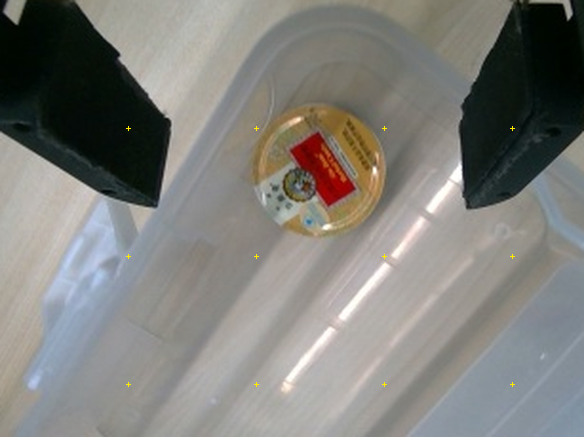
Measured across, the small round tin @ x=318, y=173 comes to 0.07 meters.
